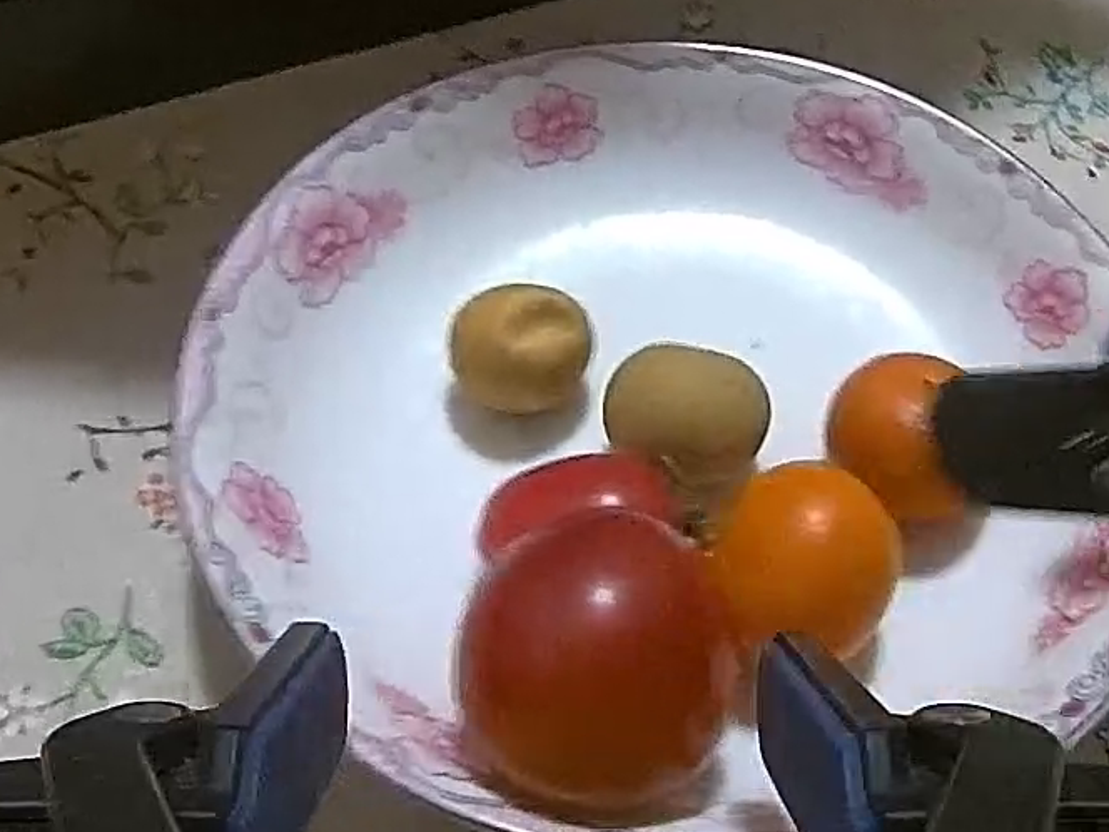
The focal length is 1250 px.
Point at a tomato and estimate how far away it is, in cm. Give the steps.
Position in the image: (595, 660)
Edge pixels: (595, 508), (595, 817)
Span in pixels = 817 − 508 = 309 px
Physical span ≈ 4.3 cm
Distance from the camera = focal length × physical span / span in pixels = 1250 × 4.3 / 309 = 17.4 cm
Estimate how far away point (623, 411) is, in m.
0.211
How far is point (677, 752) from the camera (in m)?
0.165
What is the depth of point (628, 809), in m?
0.168
